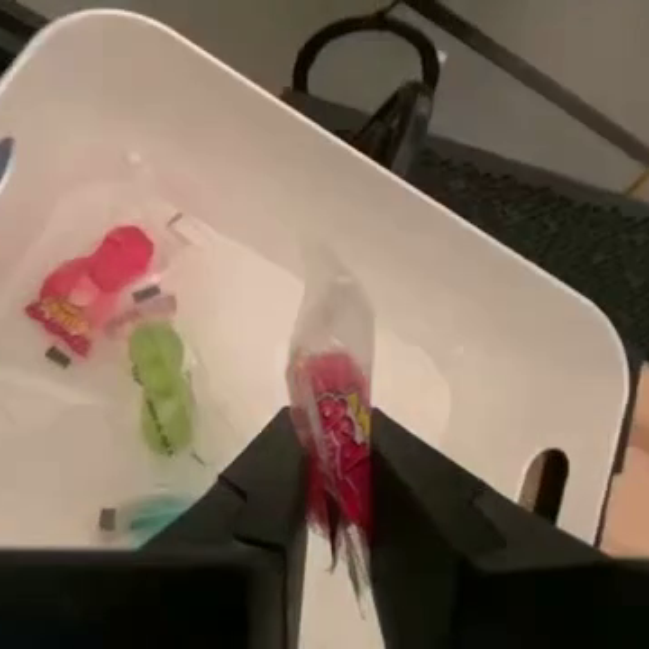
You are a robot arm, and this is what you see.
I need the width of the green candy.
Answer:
1.6 cm
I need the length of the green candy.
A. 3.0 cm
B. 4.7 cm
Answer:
B
